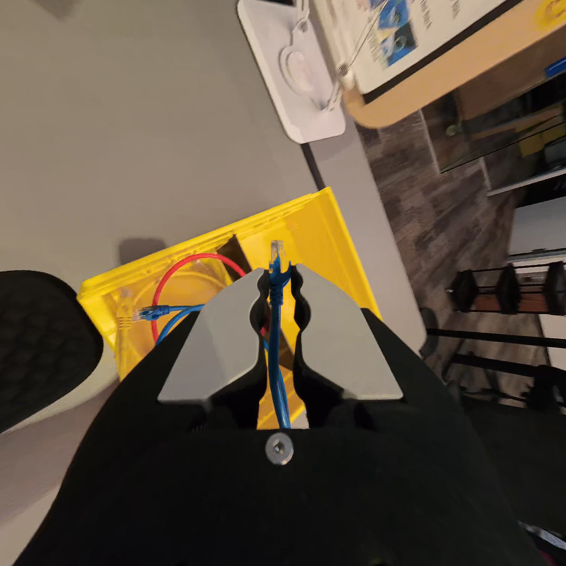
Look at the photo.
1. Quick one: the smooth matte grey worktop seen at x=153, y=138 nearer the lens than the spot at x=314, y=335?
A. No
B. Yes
A
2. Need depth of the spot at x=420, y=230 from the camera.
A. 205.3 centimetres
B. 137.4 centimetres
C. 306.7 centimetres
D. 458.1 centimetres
A
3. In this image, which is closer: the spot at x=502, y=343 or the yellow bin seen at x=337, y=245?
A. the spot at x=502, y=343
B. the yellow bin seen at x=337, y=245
B
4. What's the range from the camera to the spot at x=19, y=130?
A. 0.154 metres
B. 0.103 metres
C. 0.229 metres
C
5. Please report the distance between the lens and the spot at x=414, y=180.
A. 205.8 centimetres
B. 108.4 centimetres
A
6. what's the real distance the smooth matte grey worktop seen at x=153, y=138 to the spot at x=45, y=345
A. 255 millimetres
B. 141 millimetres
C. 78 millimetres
A
